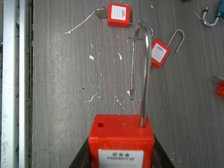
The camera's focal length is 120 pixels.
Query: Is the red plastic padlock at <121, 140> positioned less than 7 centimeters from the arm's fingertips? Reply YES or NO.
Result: YES
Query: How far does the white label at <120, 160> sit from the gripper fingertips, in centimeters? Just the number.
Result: 2.1
